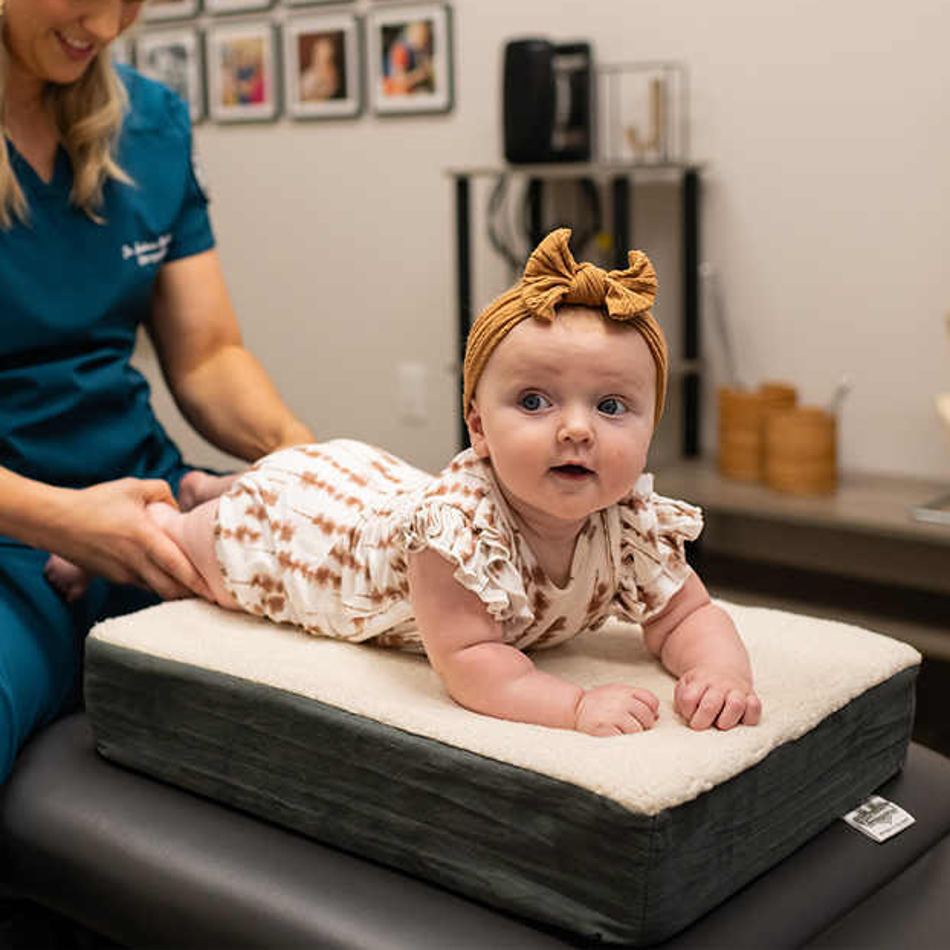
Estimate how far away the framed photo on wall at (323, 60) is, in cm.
320.3
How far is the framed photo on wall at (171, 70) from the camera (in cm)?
352.0
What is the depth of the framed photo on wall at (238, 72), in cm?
338.5
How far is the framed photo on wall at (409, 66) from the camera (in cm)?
302.5
